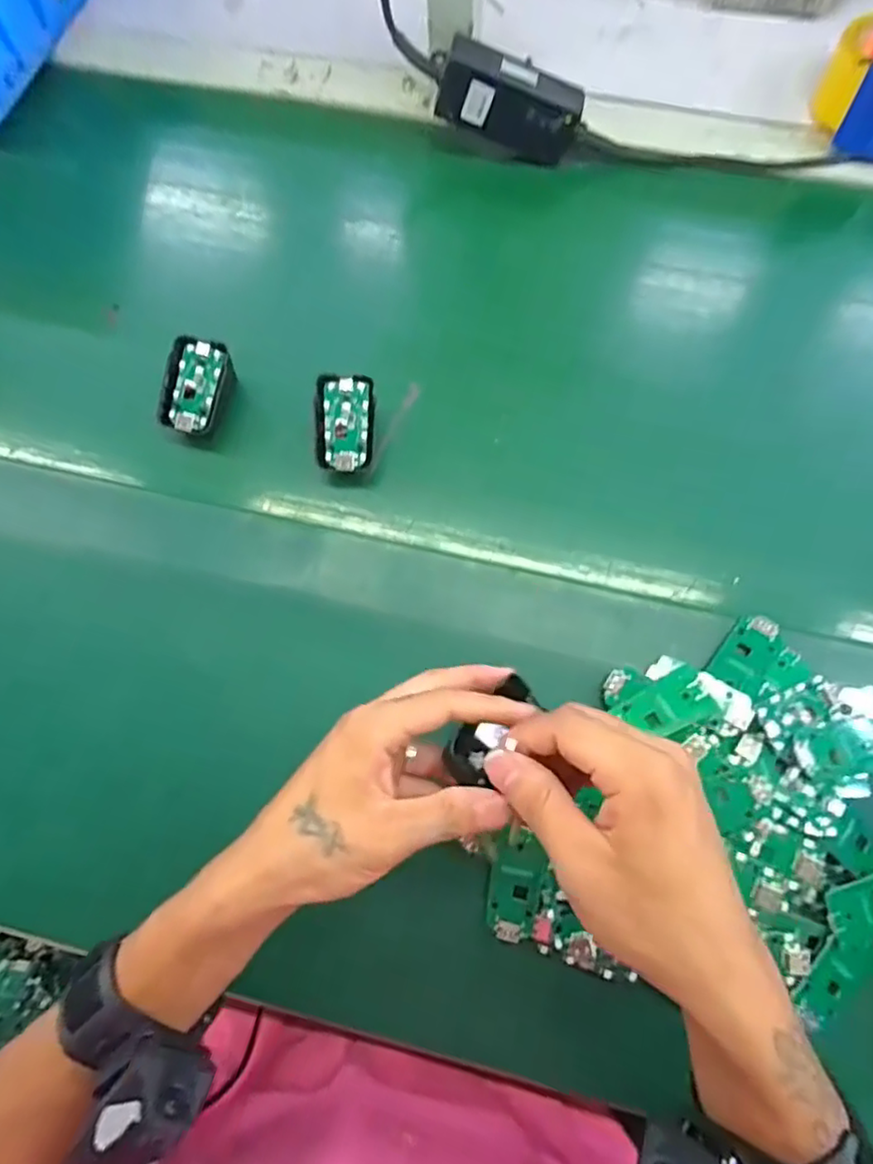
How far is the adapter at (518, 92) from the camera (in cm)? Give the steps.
Endpoints: (442, 75), (575, 136)
Physical size ≈ 12.0 cm
Apparent size = √((575 - 442)² + (136 - 75)²) = 146 px
Focal length ≈ 610 px
Depth = focal length × physical size / apparent size = 610 × 12.0 / 146 = 50.1 cm
